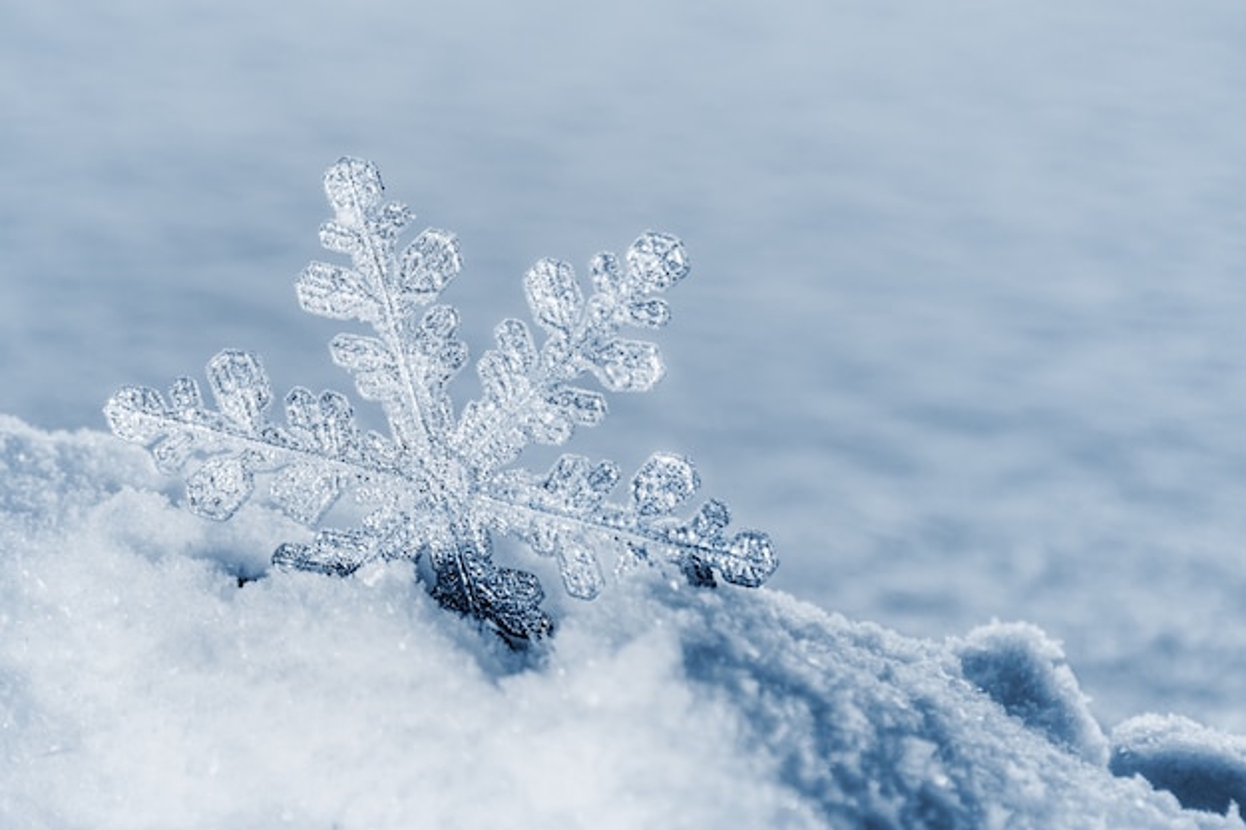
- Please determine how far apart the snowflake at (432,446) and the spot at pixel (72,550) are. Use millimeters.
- 43 mm.
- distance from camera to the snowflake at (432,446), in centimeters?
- 25.4 cm.
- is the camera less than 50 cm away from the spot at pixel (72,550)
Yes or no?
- Yes.
